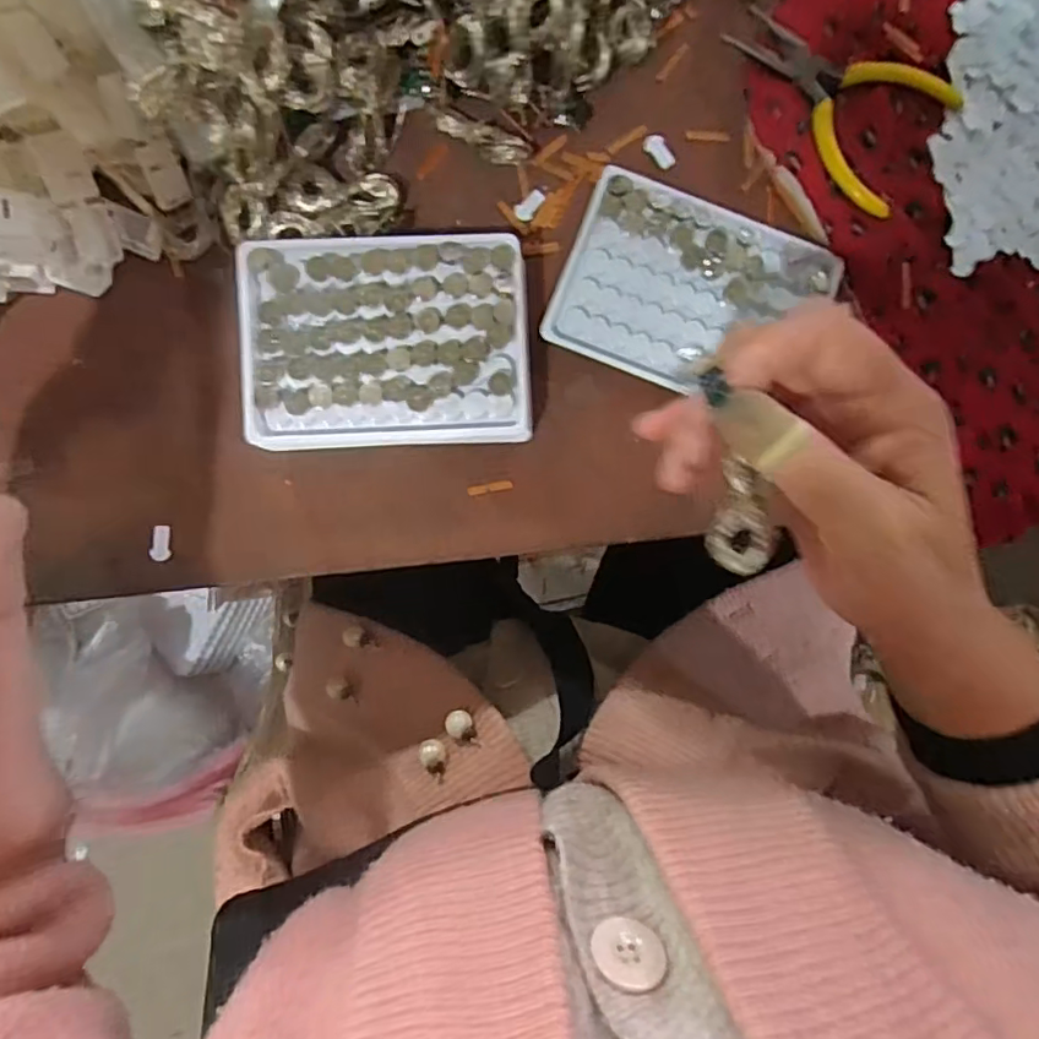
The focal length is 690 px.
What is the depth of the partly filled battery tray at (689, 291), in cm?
34.7
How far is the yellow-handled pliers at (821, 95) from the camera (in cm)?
34.1
